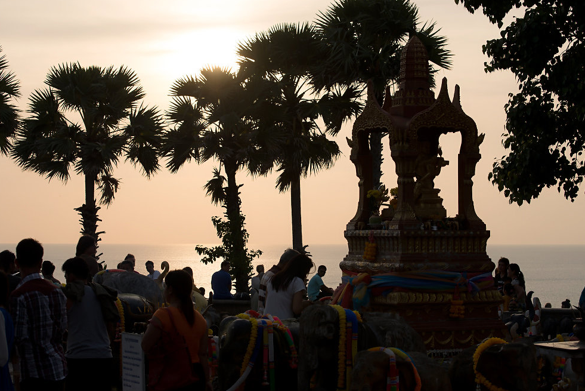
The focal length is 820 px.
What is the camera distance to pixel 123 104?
24521 mm

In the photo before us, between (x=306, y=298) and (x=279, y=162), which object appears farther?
(x=279, y=162)

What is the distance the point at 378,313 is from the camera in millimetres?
8510

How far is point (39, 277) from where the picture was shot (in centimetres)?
635

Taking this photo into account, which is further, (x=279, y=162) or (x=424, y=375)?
(x=279, y=162)

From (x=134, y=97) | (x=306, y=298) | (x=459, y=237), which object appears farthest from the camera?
(x=134, y=97)

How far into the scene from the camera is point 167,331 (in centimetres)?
598

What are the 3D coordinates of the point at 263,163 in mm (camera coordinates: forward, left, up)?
(24458, 856, 963)

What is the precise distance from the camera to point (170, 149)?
25246mm

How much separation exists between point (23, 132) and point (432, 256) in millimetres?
17194

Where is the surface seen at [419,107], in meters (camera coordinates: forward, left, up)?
(11.83, -1.84, 1.28)

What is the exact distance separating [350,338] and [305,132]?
1760 centimetres

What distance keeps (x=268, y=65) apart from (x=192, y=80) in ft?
8.28

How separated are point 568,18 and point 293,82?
40.3 feet

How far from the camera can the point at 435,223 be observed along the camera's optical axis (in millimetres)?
11251

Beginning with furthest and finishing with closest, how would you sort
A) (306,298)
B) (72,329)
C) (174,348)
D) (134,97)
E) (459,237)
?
(134,97)
(459,237)
(306,298)
(72,329)
(174,348)

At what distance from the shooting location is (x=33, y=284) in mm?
6272

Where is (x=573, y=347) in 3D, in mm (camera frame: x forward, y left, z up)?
(8580, -2964, -1605)

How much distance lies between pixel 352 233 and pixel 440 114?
211 cm

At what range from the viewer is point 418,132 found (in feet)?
39.9

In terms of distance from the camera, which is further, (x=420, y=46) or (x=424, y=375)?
(x=420, y=46)

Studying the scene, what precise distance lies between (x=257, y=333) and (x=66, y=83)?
18.4 metres

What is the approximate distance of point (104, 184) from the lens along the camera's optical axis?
2560cm
